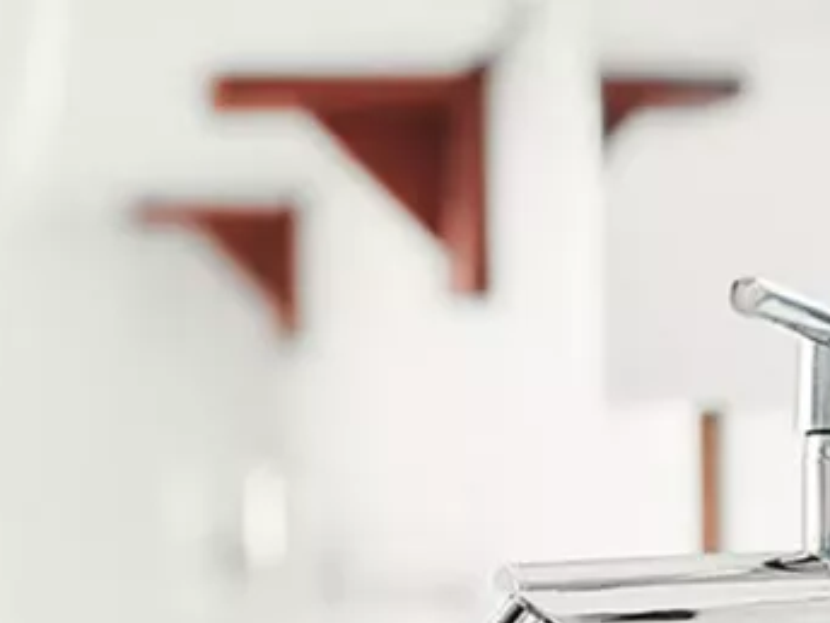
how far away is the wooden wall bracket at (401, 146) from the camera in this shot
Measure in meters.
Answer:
~2.026 m.
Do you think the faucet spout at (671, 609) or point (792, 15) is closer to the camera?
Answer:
The faucet spout at (671, 609).
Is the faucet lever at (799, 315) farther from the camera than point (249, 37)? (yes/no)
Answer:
No.
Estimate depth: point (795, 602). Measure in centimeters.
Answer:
~84.4 cm.
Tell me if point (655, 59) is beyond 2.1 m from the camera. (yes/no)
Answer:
No.
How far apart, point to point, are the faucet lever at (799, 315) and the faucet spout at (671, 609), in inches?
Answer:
~3.3 in.
